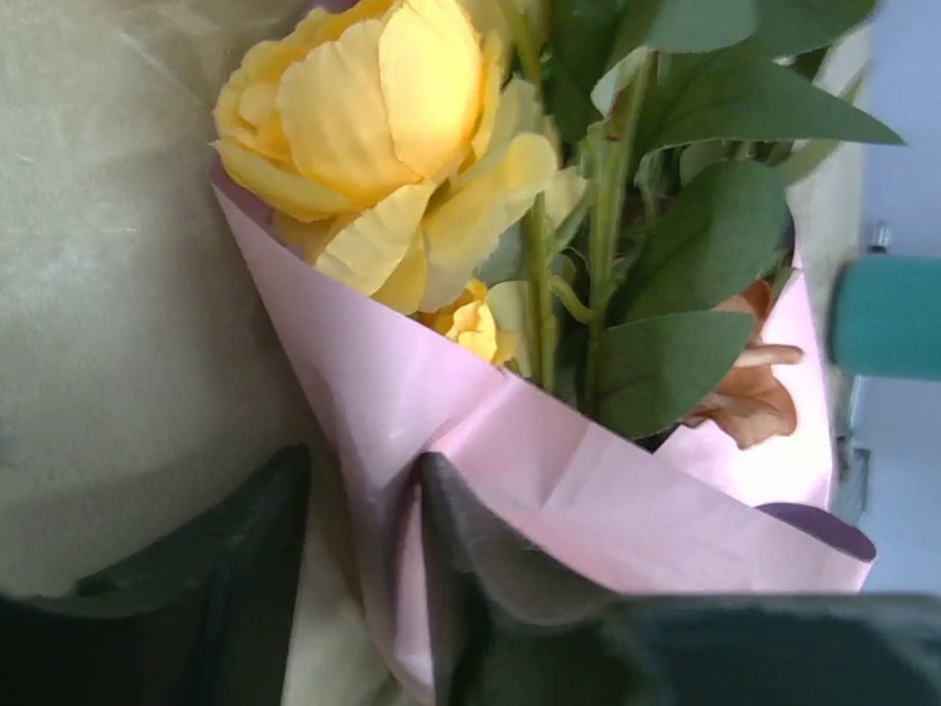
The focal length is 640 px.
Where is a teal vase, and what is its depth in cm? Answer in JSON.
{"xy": [921, 316], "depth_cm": 45.9}
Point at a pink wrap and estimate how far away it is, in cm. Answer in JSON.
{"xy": [644, 518], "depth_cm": 13.9}
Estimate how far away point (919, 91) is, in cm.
52.1
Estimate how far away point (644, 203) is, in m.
0.153
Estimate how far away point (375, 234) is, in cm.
11.1
